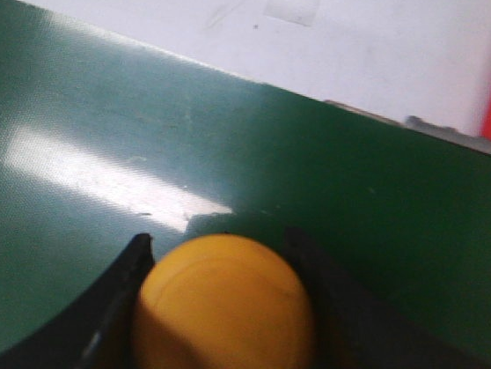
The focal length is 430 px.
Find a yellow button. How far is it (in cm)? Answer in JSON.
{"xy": [222, 305], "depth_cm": 8.5}
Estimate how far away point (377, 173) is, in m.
0.173
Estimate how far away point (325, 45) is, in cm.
25.9
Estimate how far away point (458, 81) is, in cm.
25.1
